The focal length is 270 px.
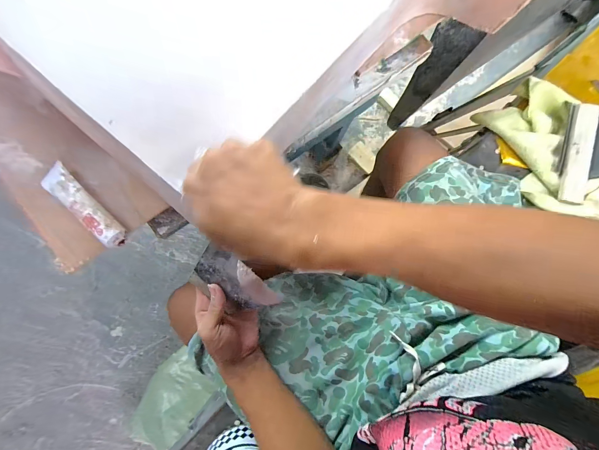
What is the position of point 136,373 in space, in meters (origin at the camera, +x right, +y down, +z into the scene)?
(-0.690, 0.628, 1.124)

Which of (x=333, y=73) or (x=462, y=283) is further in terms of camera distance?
(x=333, y=73)

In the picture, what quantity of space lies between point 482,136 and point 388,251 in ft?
1.788

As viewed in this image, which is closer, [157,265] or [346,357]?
[346,357]

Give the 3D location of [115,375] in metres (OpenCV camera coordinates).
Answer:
(-0.775, 0.635, 1.120)

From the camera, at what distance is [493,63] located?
4.186 feet

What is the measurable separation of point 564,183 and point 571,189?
0.017 meters

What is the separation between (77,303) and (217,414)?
3.039ft

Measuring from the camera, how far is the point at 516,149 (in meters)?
0.528

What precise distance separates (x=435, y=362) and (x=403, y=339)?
0.047m

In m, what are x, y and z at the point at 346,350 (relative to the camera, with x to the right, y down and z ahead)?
(0.070, 0.187, 0.397)

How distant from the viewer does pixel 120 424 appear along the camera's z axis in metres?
1.113

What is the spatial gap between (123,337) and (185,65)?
1181 mm

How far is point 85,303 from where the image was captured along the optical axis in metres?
1.082

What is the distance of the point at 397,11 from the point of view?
15.90 inches

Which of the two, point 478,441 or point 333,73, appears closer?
point 478,441

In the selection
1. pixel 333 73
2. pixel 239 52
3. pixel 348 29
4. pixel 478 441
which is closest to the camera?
pixel 478 441

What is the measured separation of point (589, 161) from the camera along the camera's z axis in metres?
0.511

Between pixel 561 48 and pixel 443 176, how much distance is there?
53.4 cm

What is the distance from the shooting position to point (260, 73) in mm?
450

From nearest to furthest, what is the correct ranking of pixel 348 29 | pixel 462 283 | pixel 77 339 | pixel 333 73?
pixel 462 283 < pixel 333 73 < pixel 348 29 < pixel 77 339

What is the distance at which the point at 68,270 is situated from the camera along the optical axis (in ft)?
1.363

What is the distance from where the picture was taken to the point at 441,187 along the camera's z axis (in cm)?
42.2
